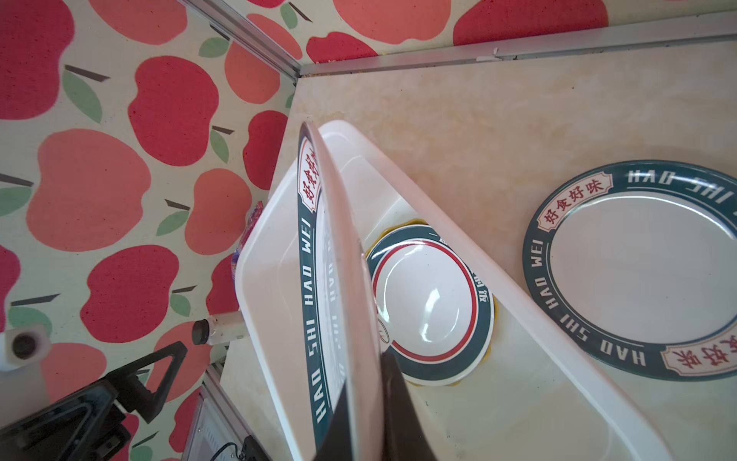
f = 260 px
Q1. distance camera the point at x=662, y=349
In mm, please.
A1. 232 millimeters

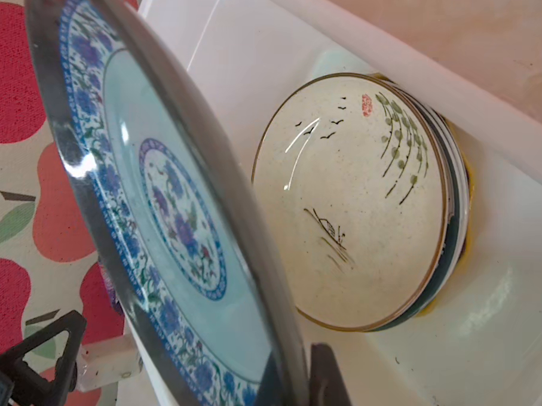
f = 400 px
Q2. distance camera the point at x=236, y=367
In mm, please.
A2. 138 millimeters

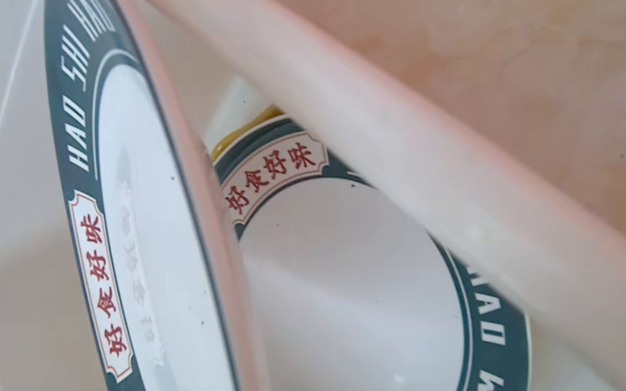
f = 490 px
Q3. distance camera the point at x=125, y=153
In mm, please.
A3. 144 millimeters

